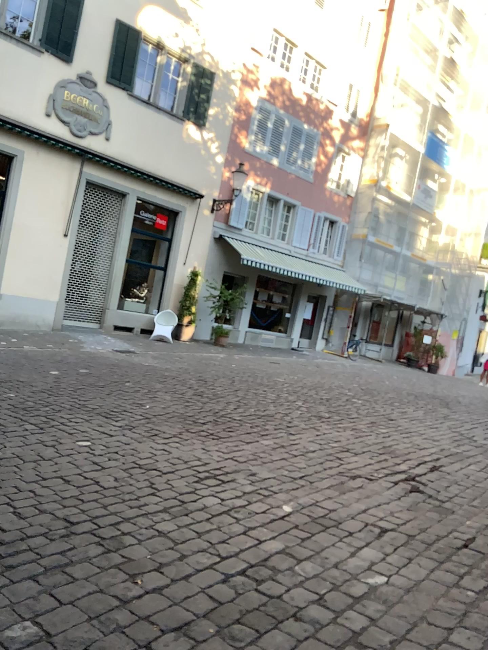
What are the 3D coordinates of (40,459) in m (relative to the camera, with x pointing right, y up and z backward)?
(-1.46, -1.02, -3.86)

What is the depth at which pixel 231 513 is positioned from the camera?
322 centimetres

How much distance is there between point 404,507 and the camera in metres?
3.62

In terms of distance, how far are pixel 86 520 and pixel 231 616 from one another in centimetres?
111

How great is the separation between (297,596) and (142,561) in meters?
0.74

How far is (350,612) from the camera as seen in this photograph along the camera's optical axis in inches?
88.8

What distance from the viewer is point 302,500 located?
356 centimetres

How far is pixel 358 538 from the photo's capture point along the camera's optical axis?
3.02 m

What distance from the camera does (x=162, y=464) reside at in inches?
159

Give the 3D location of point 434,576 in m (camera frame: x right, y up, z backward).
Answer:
(0.95, -1.28, -2.64)

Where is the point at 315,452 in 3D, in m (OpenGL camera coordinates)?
(0.66, -1.22, -4.87)

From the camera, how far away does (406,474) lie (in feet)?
14.6

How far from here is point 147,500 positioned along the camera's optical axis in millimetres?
3289

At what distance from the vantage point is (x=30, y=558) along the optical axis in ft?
7.95
